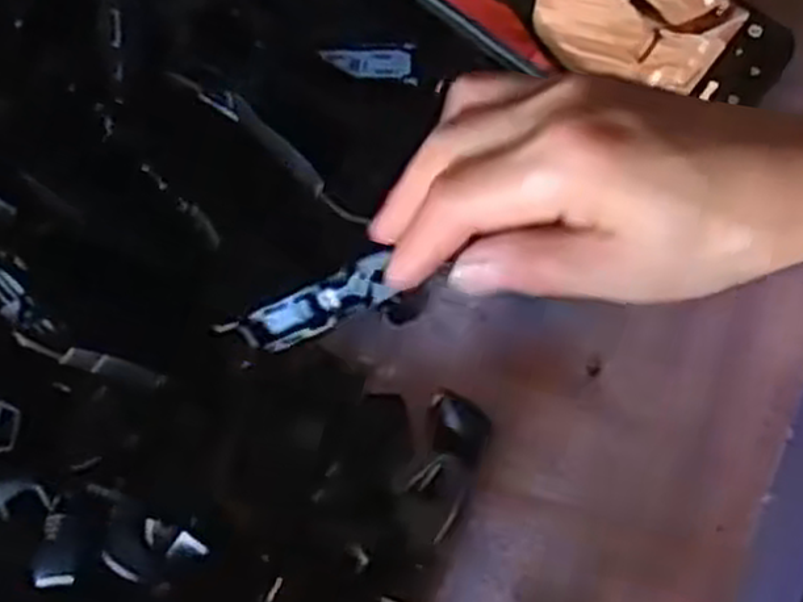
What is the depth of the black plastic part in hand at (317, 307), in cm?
33.4
